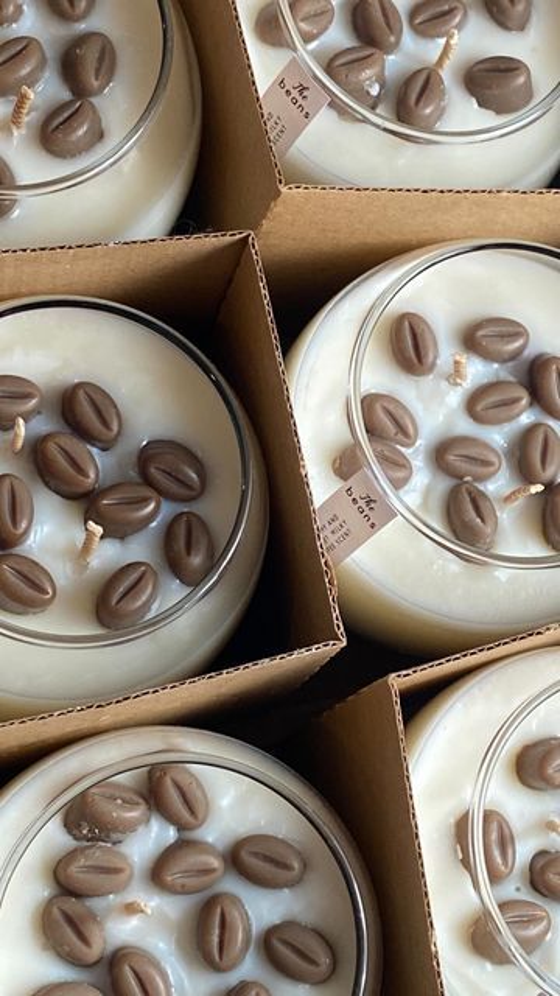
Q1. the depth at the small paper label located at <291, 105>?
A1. approx. 56.1 centimeters

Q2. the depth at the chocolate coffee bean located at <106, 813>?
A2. approx. 49.2 centimeters

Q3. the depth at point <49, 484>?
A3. approx. 52.1 centimeters

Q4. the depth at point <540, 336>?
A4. approx. 57.0 centimeters

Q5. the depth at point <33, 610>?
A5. approx. 50.9 centimeters

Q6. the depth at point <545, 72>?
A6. approx. 59.4 centimeters

